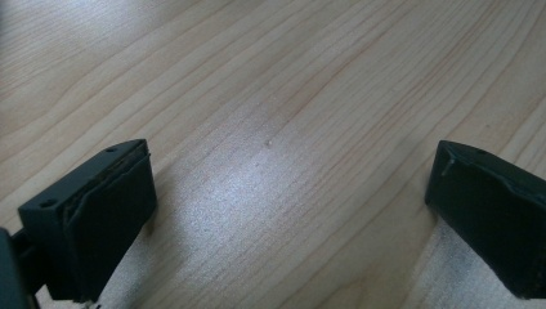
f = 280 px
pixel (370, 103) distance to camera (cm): 11.3
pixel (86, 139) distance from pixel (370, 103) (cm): 11.1
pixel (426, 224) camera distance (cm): 9.5
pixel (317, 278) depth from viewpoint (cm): 8.8
